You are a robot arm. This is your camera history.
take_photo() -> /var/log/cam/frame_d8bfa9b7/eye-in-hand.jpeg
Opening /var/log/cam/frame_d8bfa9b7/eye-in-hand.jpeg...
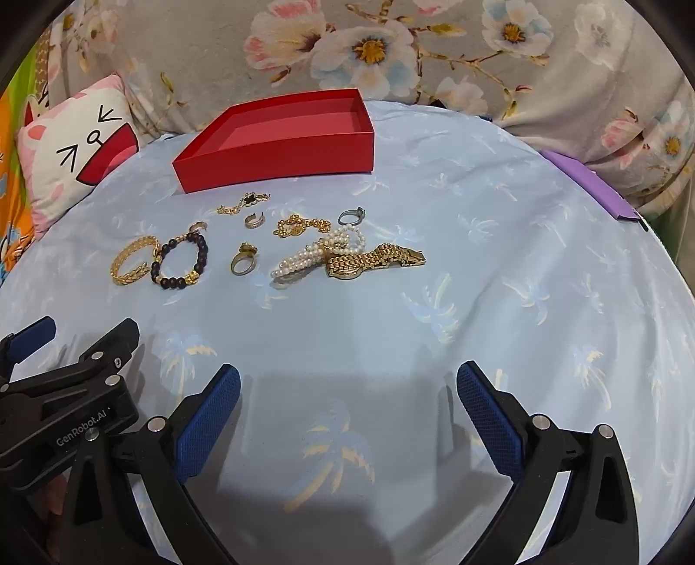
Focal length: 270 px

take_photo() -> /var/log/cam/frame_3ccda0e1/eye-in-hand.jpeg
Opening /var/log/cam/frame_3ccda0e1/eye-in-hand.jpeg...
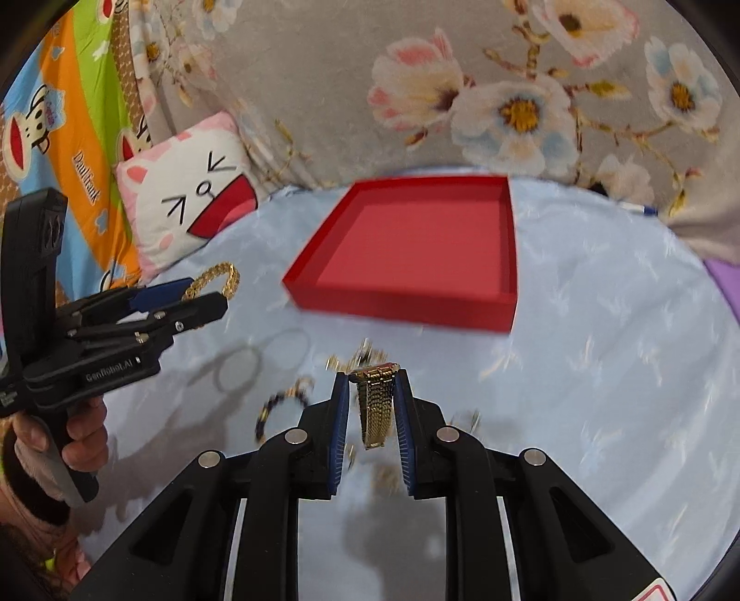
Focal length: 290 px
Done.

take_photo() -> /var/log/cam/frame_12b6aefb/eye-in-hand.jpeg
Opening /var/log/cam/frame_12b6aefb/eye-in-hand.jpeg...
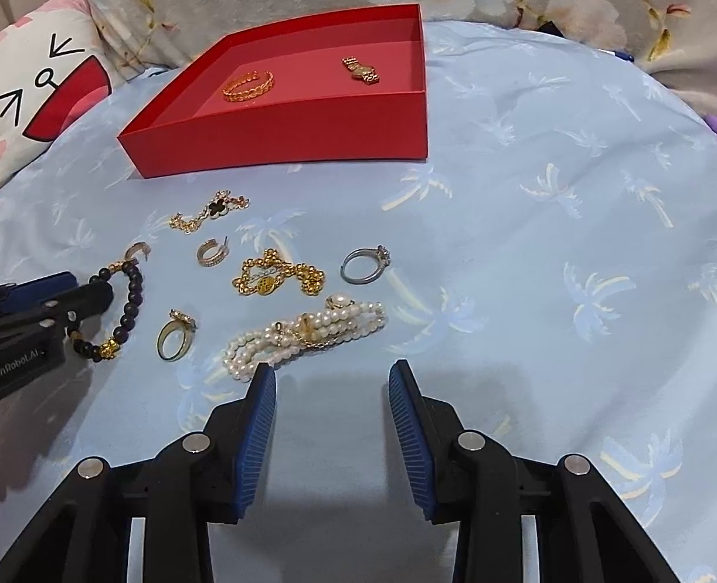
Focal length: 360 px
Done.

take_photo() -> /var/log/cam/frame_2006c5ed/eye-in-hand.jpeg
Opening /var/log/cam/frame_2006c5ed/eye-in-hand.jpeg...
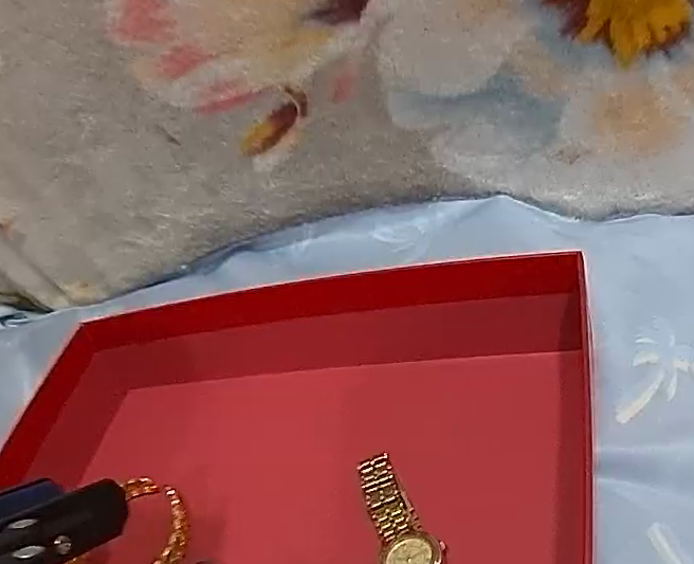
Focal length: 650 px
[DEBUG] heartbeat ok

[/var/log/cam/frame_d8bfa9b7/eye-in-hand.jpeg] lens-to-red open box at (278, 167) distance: 27 cm.
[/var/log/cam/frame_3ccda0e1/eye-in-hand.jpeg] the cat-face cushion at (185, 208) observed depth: 51 cm.
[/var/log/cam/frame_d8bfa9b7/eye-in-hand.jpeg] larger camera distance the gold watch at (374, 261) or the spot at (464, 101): The spot at (464, 101).
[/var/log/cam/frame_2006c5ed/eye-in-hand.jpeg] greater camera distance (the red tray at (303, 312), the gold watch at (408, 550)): The red tray.
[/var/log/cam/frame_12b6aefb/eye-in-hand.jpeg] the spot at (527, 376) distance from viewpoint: 13 cm.
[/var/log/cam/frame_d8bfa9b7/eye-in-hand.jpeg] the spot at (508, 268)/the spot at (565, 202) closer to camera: The spot at (508, 268).
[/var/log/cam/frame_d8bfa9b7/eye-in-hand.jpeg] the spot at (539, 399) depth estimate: 12 cm.
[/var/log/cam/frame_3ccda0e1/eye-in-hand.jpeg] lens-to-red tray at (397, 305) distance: 27 cm.
